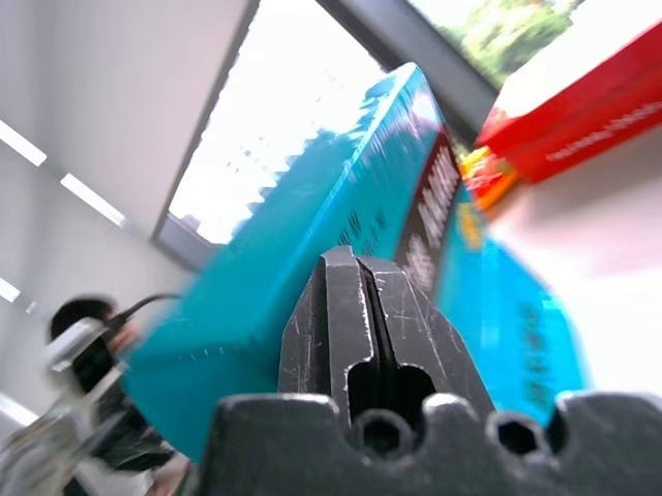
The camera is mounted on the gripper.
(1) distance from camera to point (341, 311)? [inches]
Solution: Estimated at 2.6 inches.
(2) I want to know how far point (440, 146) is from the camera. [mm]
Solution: Close to 208 millimeters.
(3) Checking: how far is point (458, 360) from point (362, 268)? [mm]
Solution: roughly 30 millimeters
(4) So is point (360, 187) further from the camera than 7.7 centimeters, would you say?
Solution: Yes.
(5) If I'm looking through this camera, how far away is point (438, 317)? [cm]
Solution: I'd estimate 7.0 centimeters.
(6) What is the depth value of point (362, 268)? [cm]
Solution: It's 8.6 centimeters away.
